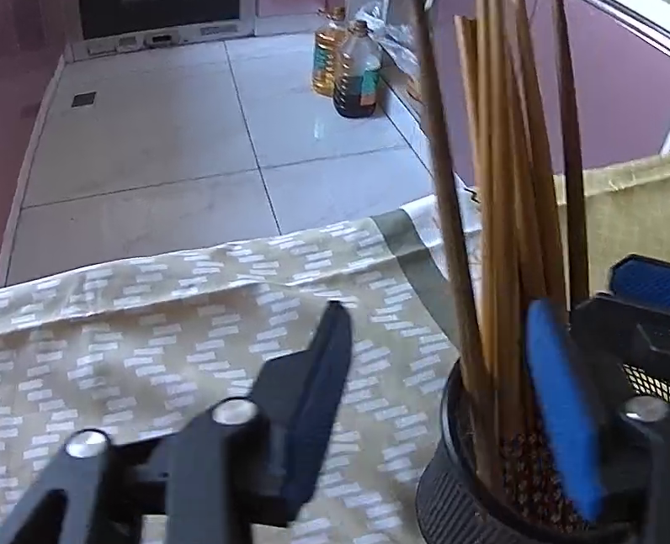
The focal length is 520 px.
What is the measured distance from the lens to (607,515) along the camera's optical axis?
6.2 centimetres

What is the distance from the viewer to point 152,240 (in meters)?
1.366

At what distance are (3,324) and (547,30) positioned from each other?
993 mm

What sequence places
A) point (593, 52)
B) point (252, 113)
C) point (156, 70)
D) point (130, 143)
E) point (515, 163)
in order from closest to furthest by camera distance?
point (515, 163) < point (593, 52) < point (130, 143) < point (252, 113) < point (156, 70)

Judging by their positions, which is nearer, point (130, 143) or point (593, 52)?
point (593, 52)

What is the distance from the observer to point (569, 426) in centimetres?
7.8

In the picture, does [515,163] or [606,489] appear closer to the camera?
[606,489]

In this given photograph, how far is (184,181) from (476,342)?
58.87 inches

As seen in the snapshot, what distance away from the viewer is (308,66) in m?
2.062

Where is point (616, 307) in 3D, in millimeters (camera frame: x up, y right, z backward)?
(-12, 76, -128)

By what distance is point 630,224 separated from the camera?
0.341 m

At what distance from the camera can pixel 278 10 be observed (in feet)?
7.191

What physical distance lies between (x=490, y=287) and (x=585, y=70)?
83.9 cm

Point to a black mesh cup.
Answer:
[476, 512]

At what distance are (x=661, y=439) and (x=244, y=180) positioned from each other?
155.0 centimetres

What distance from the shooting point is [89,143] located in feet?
5.389

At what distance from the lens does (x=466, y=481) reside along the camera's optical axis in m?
0.137

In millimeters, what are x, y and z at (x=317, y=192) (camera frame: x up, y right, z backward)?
(232, -52, -1526)
